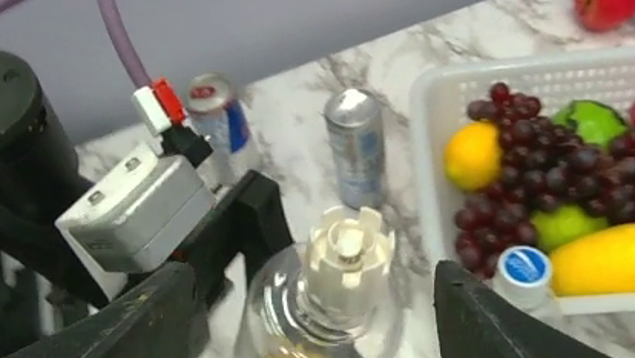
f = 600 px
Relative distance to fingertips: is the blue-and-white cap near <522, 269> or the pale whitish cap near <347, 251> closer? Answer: pale whitish cap
